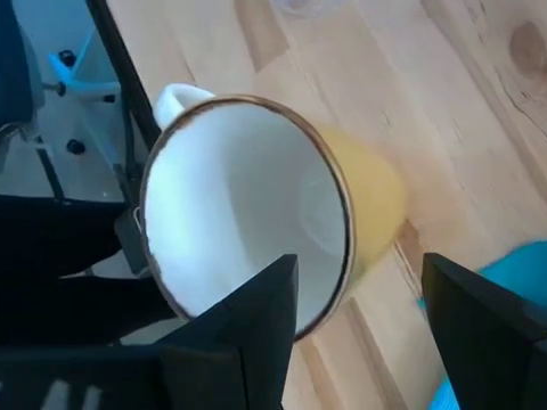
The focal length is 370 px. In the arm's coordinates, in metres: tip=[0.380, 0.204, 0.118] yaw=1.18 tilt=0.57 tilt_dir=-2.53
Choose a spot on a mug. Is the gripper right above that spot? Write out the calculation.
Mug: at (225, 191)
Spot straight below the gripper: (445, 225)
Gap right in the picture: about -0.086 m
Gap up in the picture: about 0.021 m
Picture right, in the arm's axes = (cos(yaw), sin(yaw)) = (cos(1.18), sin(1.18)) = (0.381, 0.925)
Picture up, in the arm's axes = (-sin(yaw), cos(yaw)) = (-0.925, 0.381)
Move = gap right * picture right + gap up * picture up = -0.086 * (0.381, 0.925) + 0.021 * (-0.925, 0.381) = (-0.052, -0.072) m
Target = tip + move = (0.380, 0.204) + (-0.052, -0.072) = (0.328, 0.132) m
Distance to move = sqrt((-0.052)^2 + (-0.072)^2) = 0.089 m
Lined up (within 0.02 m)? 0.089 >= 0.02, so no
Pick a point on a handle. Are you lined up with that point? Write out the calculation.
Handle: at (181, 96)
Spot straight below the gripper: (445, 225)
Gap right in the picture: about -0.096 m
Gap up in the picture: about 0.063 m
Picture right, in the arm's axes = (cos(yaw), sin(yaw)) = (cos(1.18), sin(1.18)) = (0.381, 0.925)
Picture up, in the arm's axes = (-sin(yaw), cos(yaw)) = (-0.925, 0.381)
Move = gap right * picture right + gap up * picture up = -0.096 * (0.381, 0.925) + 0.063 * (-0.925, 0.381) = (-0.095, -0.065) m
Target = tip + move = (0.380, 0.204) + (-0.095, -0.065) = (0.285, 0.139) m
Distance to move = sqrt((-0.095)^2 + (-0.065)^2) = 0.115 m
Lined up (within 0.02 m)? 0.115 >= 0.02, so no
